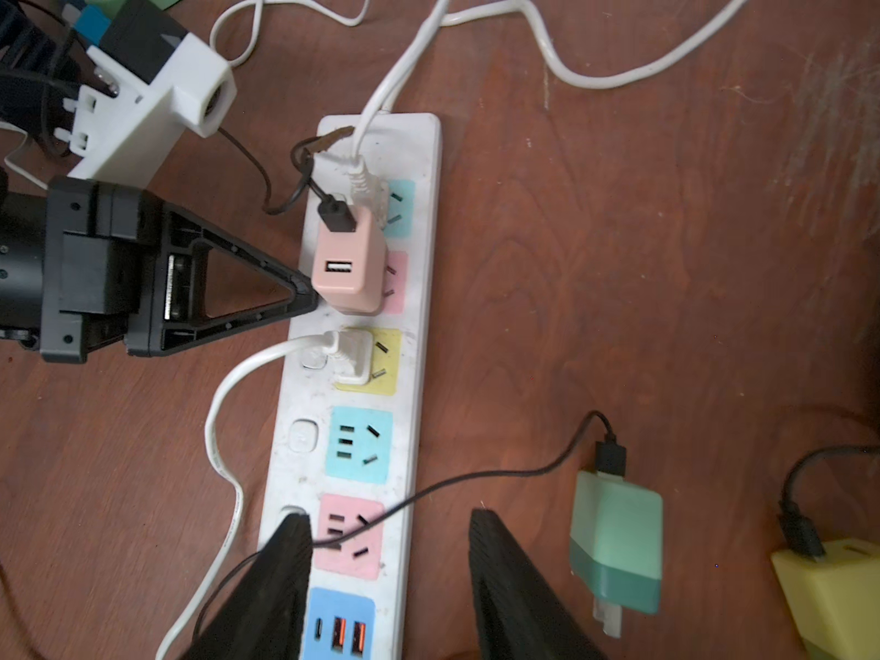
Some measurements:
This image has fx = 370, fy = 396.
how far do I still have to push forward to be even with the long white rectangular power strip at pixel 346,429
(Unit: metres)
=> In the pointing direction, the distance still to close between the jaws and the long white rectangular power strip at pixel 346,429 is 0.091 m.
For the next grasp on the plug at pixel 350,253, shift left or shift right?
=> To center on the plug at pixel 350,253, the arm must translate left.
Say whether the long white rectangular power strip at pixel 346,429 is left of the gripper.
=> Yep
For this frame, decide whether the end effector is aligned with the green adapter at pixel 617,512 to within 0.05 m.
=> Nope
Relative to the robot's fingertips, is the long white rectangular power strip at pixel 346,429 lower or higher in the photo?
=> In the photo, the long white rectangular power strip at pixel 346,429 appears higher than the robot's fingertips.
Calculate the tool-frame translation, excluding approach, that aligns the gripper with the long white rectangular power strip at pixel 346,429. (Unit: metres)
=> The in-plane displacement from the gripper axis to the long white rectangular power strip at pixel 346,429 amounts to 0.029 m left and 0.045 m down.
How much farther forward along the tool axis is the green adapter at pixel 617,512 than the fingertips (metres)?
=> The fingertips would draw level with the green adapter at pixel 617,512 after a forward move of 0.048 m.
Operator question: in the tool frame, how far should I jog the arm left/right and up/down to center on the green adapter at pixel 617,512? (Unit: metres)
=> The in-plane displacement from the gripper axis to the green adapter at pixel 617,512 amounts to 0.093 m right and 0.050 m down.
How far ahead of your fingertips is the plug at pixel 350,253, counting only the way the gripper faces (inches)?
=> In the gripper's forward direction, the gap from the tips to the plug at pixel 350,253 measures 3.9 in.
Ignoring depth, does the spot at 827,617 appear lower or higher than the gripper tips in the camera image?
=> The spot at 827,617 is lower in the camera image.
